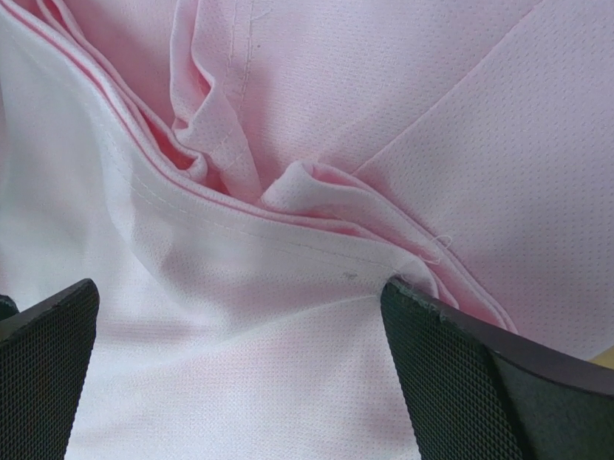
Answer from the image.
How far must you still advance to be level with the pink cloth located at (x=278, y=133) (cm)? About 4.3 cm.
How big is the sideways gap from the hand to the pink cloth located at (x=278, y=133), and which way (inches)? 0.5 in right.
